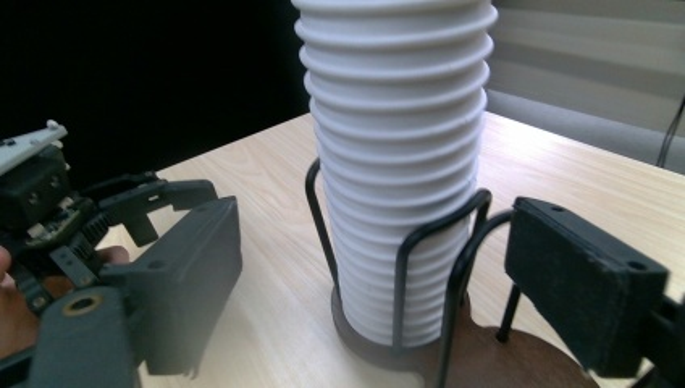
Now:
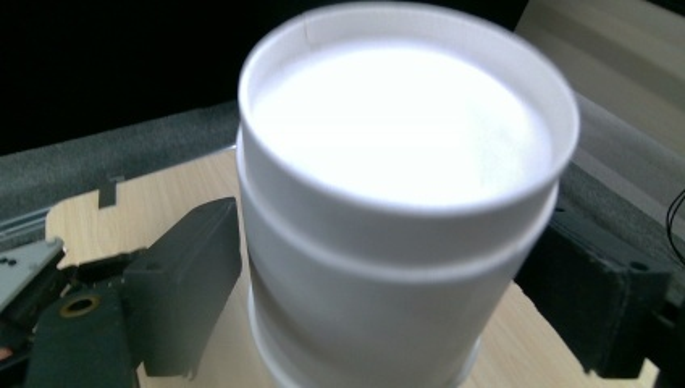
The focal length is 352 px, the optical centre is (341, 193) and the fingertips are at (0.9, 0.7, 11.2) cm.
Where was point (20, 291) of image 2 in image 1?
[17, 163]
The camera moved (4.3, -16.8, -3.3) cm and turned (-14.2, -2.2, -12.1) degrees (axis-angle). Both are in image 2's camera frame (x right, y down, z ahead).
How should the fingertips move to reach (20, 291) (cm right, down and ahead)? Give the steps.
In image 1: (17, 163)
Lens distortion: small
Without the rotation = (17, 163) rotated by (14.2, 2.2, 12.1) degrees = (40, 4)
Shift in y = 4 - 291 = -287 px
Pixels from centre = 4 - 193 = -189 px
Depth = (focal length * move down - pixels from centre * move ahead) / shift = (352 * (-16.8) - (-189) * (-3.3)) / (-287) = (-5913.6 - 623.7) / (-287) = -6537.3 / (-287) = 22.8 cm
Right of the camera ≈ -21.0 cm
Down from the camera ≈ 6.4 cm
From the fingertips = (right, down, depth) - fingertips = (-21.0, 6.4, 22.8) - (0.9, 0.7, 11.2) = (-21.9, 5.7, 11.6) cm
Would the fingertips close on that exact spot? no
